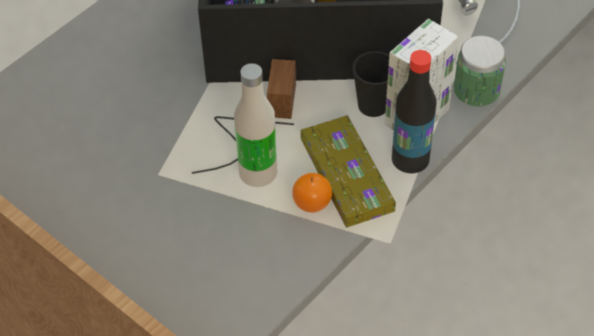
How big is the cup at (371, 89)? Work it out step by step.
Actual span ≈ 10.4 cm
Edges: (371, 52), (371, 116)
Apparent span = 116 − 52 = 64 px
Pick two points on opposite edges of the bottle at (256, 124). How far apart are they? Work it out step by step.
Actual span ≈ 5.8 cm
Edges: (234, 126), (274, 123)
Apparent span = √((274 − 234)² + (126 − 123)²) = 40 px
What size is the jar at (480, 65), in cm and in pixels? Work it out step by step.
Actual span ≈ 11.3 cm
Edges: (475, 106), (484, 36)
Apparent span = √((484 − 475)² + (106 − 36)²) = 71 px
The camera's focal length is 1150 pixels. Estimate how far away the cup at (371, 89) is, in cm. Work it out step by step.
Depth = focal length × actual span / apparent span = 1150 × 10.4 / 64 = 186.9 cm
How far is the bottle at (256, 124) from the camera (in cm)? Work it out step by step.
Depth = focal length × actual span / apparent span = 1150 × 5.8 / 40 = 166.8 cm
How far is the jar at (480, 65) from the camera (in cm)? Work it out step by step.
Depth = focal length × actual span / apparent span = 1150 × 11.3 / 71 = 183.0 cm
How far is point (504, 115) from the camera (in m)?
3.098
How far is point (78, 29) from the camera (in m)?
2.000
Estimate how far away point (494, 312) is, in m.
2.725
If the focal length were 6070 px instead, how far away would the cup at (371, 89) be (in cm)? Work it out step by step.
Depth = focal length × actual span / apparent span = 6070 × 10.4 / 64 = 986.4 cm
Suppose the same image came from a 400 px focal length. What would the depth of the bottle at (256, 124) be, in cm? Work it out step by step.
Depth = focal length × actual span / apparent span = 400 × 5.8 / 40 = 58.0 cm
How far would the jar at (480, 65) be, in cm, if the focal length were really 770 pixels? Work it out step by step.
Depth = focal length × actual span / apparent span = 770 × 11.3 / 71 = 122.5 cm
